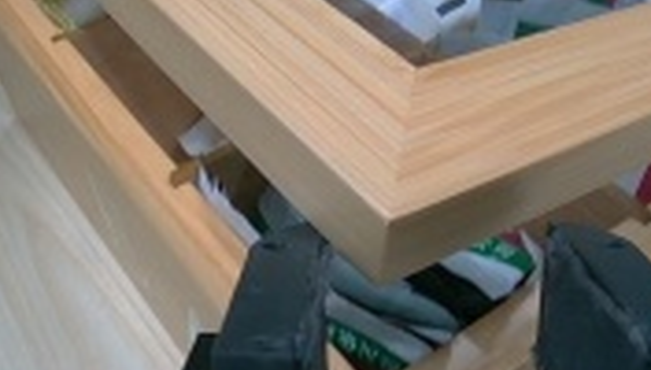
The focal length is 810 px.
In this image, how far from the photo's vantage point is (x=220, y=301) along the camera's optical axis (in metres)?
0.15

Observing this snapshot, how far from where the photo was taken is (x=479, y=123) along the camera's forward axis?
0.319 ft

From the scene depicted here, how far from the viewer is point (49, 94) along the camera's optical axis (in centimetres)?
21.0

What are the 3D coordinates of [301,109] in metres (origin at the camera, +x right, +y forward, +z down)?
(-0.003, 0.097, -0.009)

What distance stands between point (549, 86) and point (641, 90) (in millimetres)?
14

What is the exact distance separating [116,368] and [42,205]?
7.7 cm

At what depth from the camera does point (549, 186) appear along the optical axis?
0.317 ft

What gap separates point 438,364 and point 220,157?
69 millimetres

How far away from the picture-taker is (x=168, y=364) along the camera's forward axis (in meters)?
0.23

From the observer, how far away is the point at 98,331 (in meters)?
0.24

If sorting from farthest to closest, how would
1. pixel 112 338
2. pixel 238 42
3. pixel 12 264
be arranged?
pixel 12 264 > pixel 112 338 > pixel 238 42

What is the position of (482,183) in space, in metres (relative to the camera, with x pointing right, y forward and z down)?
(0.017, 0.088, 0.000)

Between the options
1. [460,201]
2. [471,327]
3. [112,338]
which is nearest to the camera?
[460,201]

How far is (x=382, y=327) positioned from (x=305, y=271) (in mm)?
65

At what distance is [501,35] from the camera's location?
0.20 meters

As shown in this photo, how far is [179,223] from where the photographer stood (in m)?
0.17

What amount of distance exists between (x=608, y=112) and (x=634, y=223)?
6.3cm

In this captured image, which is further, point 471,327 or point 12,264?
point 12,264

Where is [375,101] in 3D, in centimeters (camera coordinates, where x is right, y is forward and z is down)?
(0.6, 10.0, -1.0)

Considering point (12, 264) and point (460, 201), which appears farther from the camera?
point (12, 264)

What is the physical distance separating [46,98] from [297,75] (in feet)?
0.45

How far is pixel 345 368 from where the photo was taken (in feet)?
0.46
